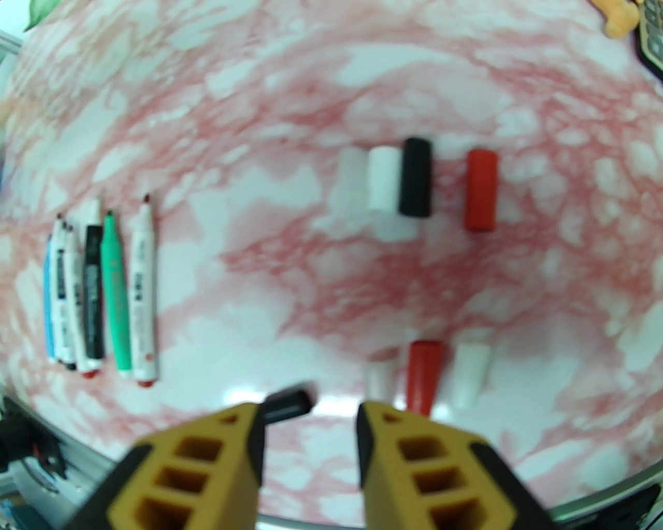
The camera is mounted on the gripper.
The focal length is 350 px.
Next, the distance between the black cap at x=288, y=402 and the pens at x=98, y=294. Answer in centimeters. Approximately 16.7 cm.
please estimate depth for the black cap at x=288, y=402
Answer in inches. About 6.6 in from the camera.
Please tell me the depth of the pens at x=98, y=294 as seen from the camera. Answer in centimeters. 22.4 cm from the camera.
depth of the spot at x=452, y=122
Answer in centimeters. The camera is 16.0 cm from the spot at x=452, y=122.
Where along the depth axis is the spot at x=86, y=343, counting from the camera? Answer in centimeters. 22.0 cm.
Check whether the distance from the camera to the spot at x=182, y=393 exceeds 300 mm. no
